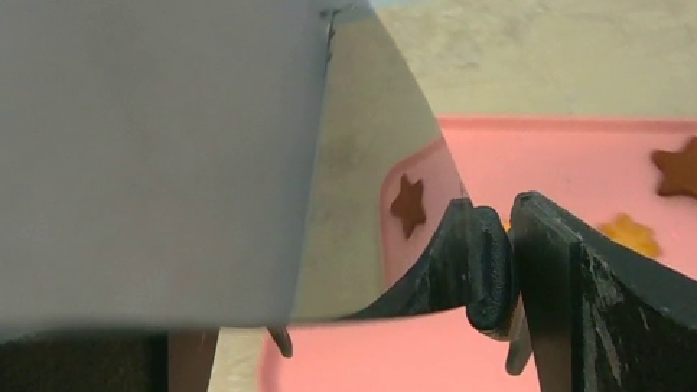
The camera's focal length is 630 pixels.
The brown pastry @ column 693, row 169: which way does the pink tray @ column 374, row 381 have to move to get there, right or left?
right
For reaching the pink tray @ column 374, row 381, does the brown pastry go up or down in the picture?
down
